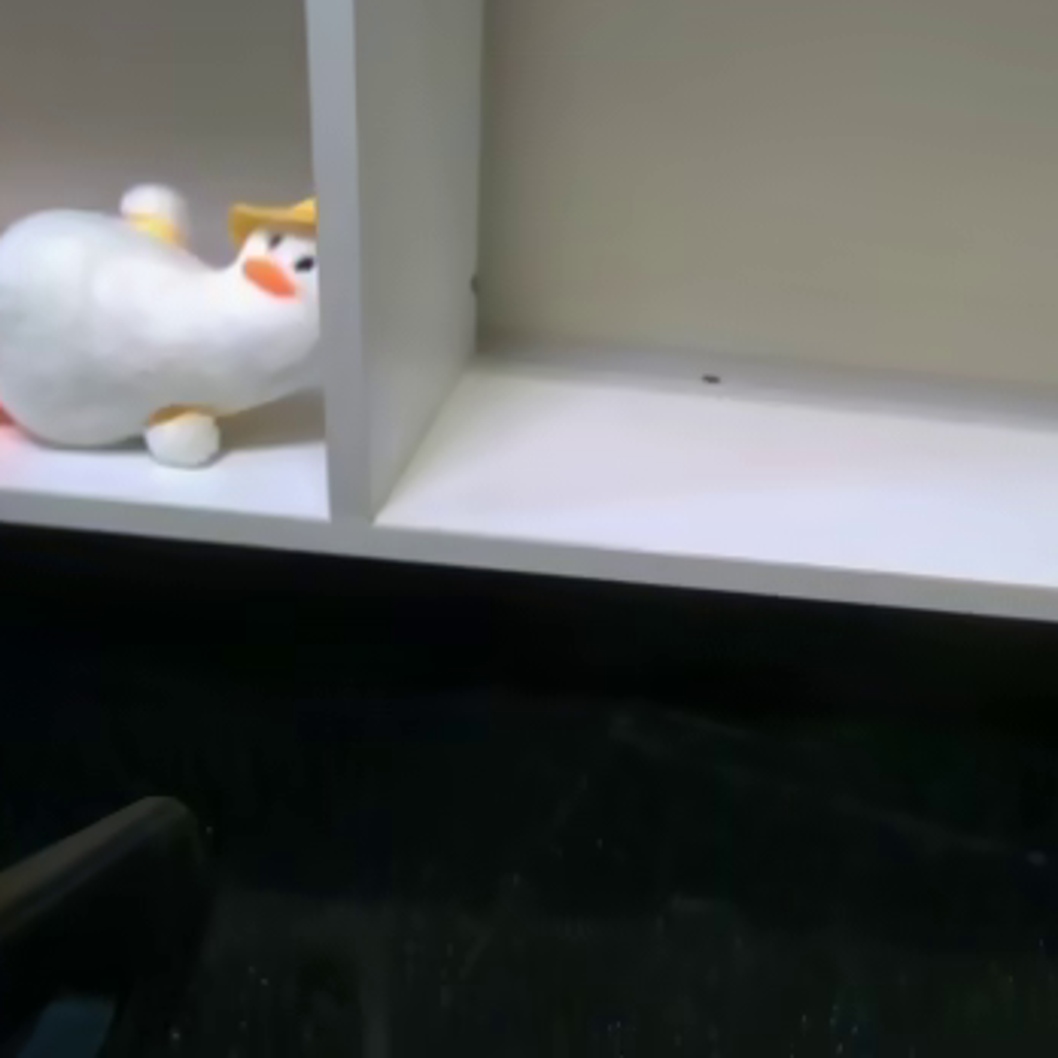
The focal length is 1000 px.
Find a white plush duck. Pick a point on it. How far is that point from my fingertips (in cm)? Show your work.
Where the fingertips would meet: at (682, 873), depth ~ 9.7 cm
White plush duck: at (141, 342), depth ~ 29.7 cm
Ahead = object depth - fingertip depth = 29.7 - 9.7 = 20.0 cm
Right of the fingertips ~ -16.2 cm
Down from the fingertips ~ -8.8 cm
Distance = sqrt(ahead**2 + right**2 + down**2) = sqrt(20.0**2 + (-16.2)**2 + (-8.8)**2) = 27.2 cm
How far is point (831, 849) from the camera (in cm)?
33.3
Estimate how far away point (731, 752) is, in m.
0.371
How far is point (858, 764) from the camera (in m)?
0.372
